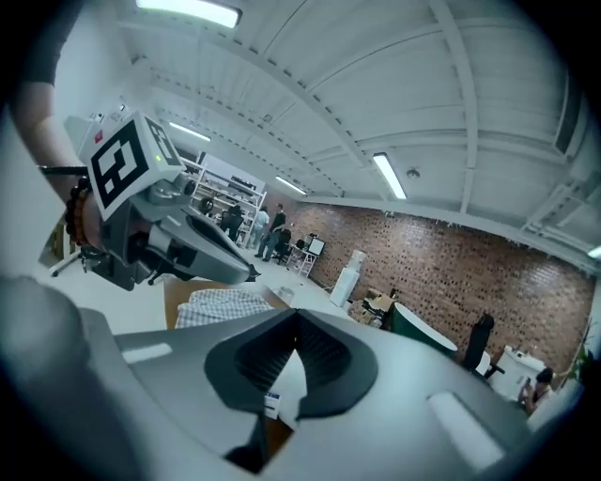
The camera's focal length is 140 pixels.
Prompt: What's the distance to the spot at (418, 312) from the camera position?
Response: About 6.8 feet.

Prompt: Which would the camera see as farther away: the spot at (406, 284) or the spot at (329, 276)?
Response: The spot at (329, 276).

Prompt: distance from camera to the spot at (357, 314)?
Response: About 8.4 feet.

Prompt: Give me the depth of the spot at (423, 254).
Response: About 8.0 feet.

